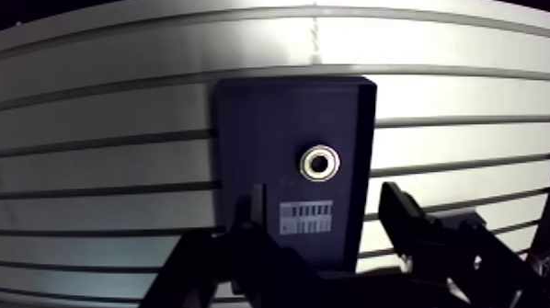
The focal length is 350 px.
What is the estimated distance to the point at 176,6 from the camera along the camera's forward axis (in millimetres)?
258

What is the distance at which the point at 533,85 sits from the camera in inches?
12.13

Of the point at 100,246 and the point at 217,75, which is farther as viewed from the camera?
the point at 100,246

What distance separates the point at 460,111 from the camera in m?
0.312

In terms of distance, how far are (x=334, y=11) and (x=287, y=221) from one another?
19.6 cm

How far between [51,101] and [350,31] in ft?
0.908

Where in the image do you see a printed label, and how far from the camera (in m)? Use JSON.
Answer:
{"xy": [307, 217], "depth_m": 0.334}

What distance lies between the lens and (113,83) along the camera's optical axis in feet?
0.917

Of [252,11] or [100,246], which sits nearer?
[252,11]

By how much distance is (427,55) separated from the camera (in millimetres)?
290

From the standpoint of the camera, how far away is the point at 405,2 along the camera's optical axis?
27.1 cm

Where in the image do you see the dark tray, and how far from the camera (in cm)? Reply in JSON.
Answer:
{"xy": [251, 131], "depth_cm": 29.8}

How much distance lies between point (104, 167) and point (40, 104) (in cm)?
8.9

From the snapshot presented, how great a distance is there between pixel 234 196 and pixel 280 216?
49 millimetres

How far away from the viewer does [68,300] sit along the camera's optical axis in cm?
36.7

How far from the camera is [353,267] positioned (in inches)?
13.43

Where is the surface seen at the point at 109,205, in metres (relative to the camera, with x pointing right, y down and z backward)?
(-0.163, 0.051, -0.320)

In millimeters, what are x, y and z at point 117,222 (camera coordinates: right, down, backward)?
(-160, 70, -328)

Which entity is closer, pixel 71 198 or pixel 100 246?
pixel 71 198
